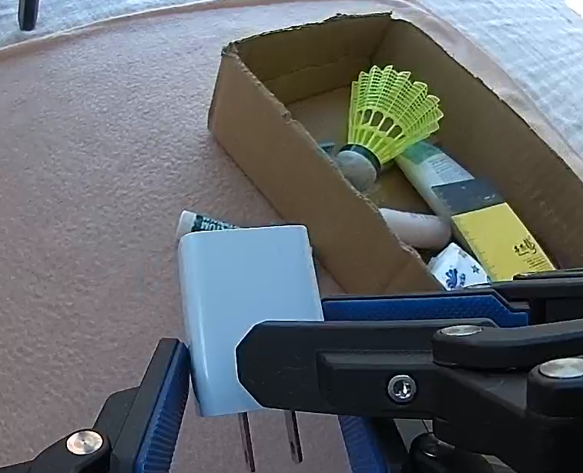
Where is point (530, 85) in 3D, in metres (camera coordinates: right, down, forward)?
(0.292, -0.180, 0.502)

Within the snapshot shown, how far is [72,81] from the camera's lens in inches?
11.28

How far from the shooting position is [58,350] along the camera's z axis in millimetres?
193

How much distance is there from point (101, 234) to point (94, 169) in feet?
0.150

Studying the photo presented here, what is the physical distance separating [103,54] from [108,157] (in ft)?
0.344

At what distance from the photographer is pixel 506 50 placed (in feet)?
1.785

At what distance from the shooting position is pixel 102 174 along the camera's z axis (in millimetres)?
253

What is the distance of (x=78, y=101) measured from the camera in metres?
0.279

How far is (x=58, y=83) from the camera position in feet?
0.928

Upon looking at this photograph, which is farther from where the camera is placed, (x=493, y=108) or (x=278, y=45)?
(x=493, y=108)

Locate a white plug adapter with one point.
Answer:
(247, 311)

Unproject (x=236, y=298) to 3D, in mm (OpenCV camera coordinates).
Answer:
(-13, 15, 111)

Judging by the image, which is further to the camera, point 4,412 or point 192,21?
point 192,21

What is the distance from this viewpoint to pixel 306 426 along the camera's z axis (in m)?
0.210

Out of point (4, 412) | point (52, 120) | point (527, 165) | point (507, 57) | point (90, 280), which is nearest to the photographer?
point (4, 412)

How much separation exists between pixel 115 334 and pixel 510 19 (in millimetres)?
719

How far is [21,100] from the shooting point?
10.44 inches

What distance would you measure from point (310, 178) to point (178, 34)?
200mm
